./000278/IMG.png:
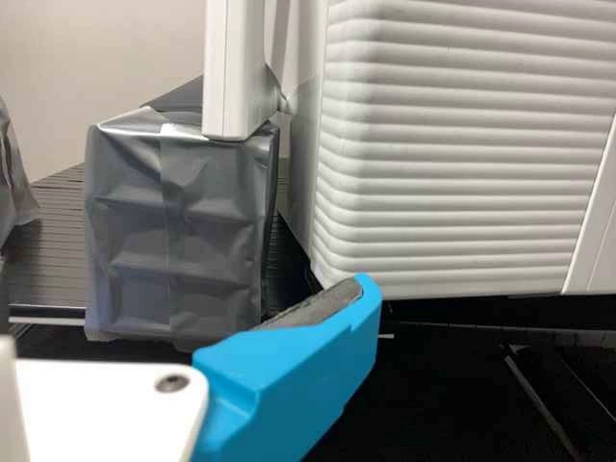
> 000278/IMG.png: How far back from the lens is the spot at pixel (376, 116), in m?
approx. 0.175 m
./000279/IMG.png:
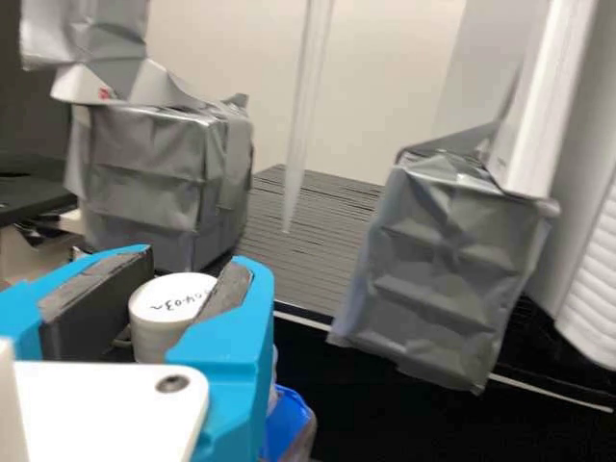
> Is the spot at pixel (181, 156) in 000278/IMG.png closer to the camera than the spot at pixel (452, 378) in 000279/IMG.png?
yes
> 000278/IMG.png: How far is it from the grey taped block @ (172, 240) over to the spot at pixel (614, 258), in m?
approx. 0.220 m
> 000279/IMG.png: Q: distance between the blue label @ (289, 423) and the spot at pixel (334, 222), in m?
approx. 0.307 m
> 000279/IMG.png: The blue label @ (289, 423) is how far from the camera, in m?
approx. 0.217 m
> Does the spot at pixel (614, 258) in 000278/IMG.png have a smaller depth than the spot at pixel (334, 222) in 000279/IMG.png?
yes
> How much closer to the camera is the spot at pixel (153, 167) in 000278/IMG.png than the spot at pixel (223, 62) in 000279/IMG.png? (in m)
0.627 m
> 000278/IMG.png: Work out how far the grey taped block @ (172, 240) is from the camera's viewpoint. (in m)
approx. 0.212 m
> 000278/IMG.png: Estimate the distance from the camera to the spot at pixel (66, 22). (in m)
approx. 0.702 m
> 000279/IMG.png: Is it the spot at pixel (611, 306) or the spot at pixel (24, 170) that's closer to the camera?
the spot at pixel (611, 306)
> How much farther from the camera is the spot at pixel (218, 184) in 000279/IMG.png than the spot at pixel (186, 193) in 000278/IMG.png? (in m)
0.101 m
